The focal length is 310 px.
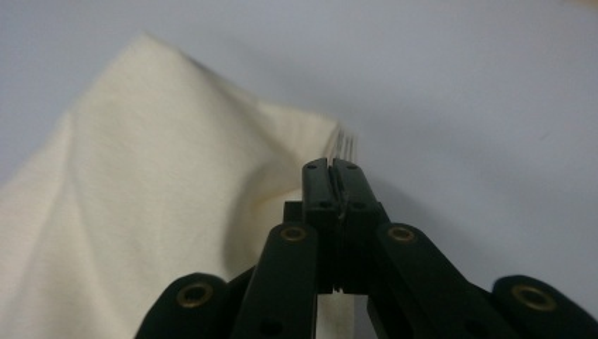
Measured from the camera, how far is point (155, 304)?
5.5 cm

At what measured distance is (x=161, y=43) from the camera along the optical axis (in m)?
0.160

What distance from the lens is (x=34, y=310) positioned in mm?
94

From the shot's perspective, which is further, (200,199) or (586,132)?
(586,132)

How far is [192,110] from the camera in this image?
0.124 m

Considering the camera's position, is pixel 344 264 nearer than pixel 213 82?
Yes

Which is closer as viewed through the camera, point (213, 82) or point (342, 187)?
point (342, 187)

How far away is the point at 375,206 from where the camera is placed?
7.9 cm

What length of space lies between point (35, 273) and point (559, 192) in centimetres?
19.9

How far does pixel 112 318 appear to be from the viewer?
0.093m

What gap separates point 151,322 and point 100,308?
0.059m

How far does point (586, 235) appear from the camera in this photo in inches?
4.88

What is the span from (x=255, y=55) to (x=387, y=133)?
76 mm

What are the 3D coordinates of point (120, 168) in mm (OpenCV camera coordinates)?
(-68, 0, 117)

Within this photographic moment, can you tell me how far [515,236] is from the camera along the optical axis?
12.4 cm

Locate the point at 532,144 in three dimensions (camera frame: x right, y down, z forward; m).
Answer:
(0.106, -0.011, 0.138)

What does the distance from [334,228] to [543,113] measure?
130 millimetres

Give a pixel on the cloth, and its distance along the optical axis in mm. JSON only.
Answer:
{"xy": [143, 185], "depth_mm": 113}
